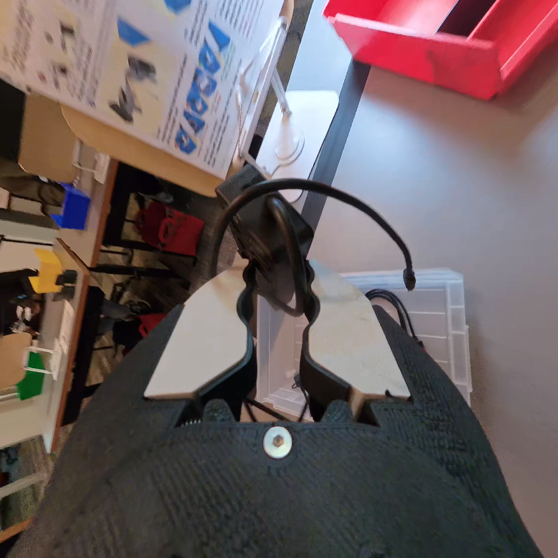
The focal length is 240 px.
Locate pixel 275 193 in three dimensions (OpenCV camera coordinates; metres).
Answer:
(-0.001, -0.040, 0.110)

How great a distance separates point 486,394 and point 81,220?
1801mm

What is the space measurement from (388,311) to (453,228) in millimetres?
153

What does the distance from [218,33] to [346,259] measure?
0.39 m

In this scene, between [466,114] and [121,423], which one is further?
[466,114]

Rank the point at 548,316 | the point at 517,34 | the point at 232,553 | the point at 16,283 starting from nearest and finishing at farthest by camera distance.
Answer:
the point at 232,553, the point at 548,316, the point at 517,34, the point at 16,283

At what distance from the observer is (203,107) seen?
0.35m

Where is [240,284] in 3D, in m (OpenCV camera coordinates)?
(-0.017, 0.002, 0.105)

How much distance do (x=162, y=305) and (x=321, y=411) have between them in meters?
2.15

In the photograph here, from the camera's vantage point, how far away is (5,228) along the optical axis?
11.172 ft

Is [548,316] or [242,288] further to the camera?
[548,316]

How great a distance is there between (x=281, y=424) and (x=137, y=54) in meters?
0.44

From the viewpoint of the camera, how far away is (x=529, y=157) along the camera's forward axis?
0.998ft

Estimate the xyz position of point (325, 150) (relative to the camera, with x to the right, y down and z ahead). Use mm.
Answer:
(94, -258, 479)

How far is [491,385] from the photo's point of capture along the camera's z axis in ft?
1.02

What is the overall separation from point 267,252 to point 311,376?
5.2cm

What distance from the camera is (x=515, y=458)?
29.4 centimetres

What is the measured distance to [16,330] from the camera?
1.66 meters

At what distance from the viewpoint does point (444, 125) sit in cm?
36.1

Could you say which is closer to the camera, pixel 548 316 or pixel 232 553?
pixel 232 553

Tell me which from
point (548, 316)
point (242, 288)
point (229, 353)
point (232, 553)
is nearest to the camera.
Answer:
point (232, 553)

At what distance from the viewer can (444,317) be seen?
1.135ft

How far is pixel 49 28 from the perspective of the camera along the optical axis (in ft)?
0.88
